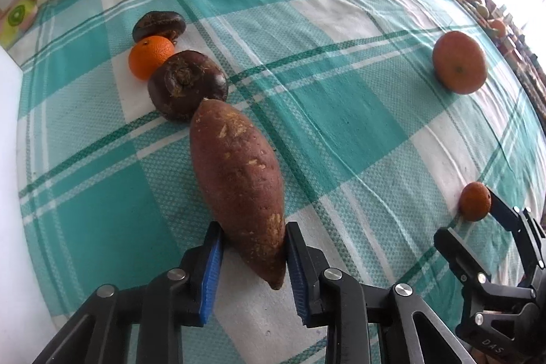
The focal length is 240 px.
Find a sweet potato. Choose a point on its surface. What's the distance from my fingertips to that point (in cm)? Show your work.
Where the fingertips would meet: pixel (251, 230), depth ≈ 13.1 cm
Sweet potato: pixel (234, 160), depth ≈ 9.8 cm
Ahead = object depth − fingertip depth = 9.8 − 13.1 = -3.3 cm
Right of the fingertips ≈ -0.7 cm
Down from the fingertips ≈ -3.8 cm
Total distance = √(ahead² + right² + down²) = √((-3.3)² + (-0.7)² + (-3.8)²) = 5.1 cm
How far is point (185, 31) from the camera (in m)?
0.17
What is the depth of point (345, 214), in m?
0.13
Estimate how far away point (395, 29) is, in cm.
20.3
